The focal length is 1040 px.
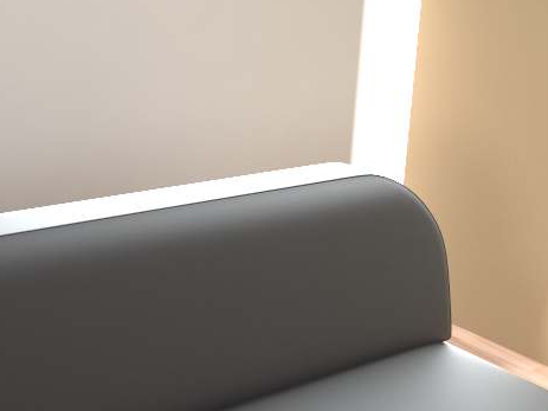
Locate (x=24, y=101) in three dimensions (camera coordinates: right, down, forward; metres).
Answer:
(-0.70, -0.29, 2.86)

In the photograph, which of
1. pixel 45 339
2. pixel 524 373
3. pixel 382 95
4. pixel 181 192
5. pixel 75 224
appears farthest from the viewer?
pixel 382 95

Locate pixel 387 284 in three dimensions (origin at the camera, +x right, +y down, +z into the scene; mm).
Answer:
(265, 185, 2487)

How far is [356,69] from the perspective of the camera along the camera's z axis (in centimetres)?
369

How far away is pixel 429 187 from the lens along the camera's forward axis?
3921mm

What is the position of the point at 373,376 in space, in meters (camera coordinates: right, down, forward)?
(0.22, 0.38, 2.35)

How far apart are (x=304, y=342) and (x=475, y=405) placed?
38cm

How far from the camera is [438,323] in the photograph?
2575mm

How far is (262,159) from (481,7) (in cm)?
93

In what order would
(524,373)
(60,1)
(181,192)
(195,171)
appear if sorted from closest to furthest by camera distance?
(181,192)
(60,1)
(195,171)
(524,373)

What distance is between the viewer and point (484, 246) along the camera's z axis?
3.76m

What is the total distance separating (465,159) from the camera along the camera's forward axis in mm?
3769

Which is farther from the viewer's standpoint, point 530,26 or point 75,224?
point 530,26

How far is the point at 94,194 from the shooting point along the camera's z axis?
3.10 meters

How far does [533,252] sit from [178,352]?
186 centimetres

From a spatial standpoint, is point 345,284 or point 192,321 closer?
point 192,321

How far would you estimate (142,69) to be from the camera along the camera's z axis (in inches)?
122

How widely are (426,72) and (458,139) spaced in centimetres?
28

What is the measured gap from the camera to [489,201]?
372 centimetres

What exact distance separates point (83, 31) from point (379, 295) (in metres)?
1.16

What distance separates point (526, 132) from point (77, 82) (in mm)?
1536

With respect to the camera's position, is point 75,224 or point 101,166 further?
point 101,166

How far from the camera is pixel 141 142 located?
3165mm
